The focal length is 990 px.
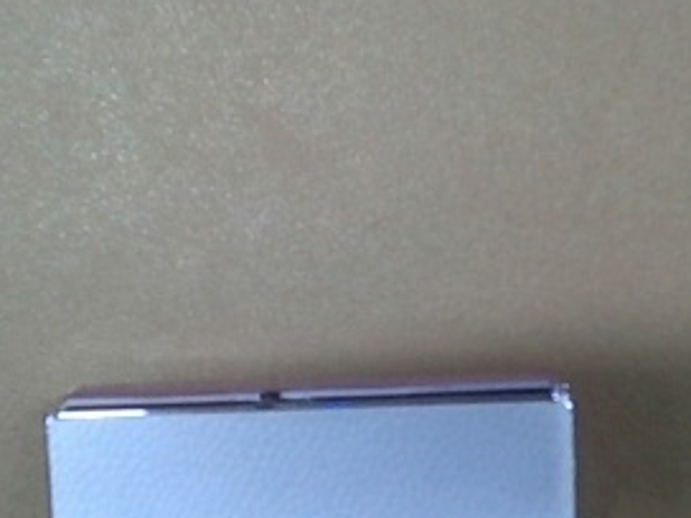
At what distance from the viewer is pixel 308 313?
6.03 inches

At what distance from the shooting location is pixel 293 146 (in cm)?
15.4

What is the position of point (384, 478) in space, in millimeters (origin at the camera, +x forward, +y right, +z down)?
(135, 6, 31)

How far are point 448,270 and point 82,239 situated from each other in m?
0.06

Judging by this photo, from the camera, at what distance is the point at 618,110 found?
0.15m

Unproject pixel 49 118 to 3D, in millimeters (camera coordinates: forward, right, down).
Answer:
(157, -46, -22)

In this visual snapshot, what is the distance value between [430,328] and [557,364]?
0.066ft

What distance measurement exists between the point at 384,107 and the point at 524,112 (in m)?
0.02

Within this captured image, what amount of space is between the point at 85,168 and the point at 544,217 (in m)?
0.07

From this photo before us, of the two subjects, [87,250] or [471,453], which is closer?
[471,453]

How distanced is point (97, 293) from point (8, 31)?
0.04 metres

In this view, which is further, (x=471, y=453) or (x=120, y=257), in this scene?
(x=120, y=257)

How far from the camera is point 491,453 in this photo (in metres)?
0.13

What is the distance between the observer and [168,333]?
155mm

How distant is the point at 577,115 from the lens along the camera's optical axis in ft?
0.49

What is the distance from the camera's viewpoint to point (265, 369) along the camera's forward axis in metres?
0.15

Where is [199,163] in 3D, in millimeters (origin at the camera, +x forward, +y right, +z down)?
(155, -23, -15)

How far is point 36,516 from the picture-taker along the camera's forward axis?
0.16 meters

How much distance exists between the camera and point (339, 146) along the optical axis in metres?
0.15
